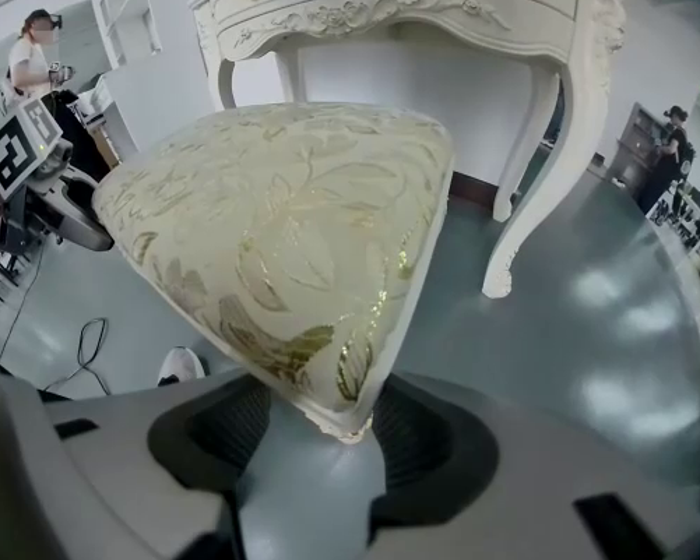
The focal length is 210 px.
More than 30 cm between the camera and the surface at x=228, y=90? yes
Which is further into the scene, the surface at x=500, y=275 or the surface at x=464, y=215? the surface at x=464, y=215
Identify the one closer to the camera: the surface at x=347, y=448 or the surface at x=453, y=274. the surface at x=347, y=448
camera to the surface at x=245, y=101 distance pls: 84 cm
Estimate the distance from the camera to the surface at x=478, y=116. 56 cm
